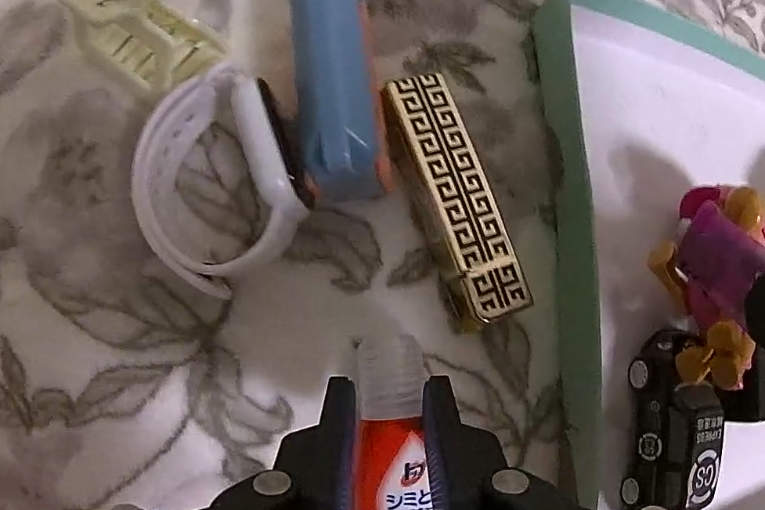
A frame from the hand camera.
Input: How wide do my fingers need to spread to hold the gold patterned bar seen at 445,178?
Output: 2.3 cm.
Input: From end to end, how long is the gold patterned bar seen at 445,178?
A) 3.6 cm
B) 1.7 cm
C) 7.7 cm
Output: C) 7.7 cm
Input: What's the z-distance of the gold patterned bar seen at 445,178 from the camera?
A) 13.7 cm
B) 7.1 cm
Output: A) 13.7 cm
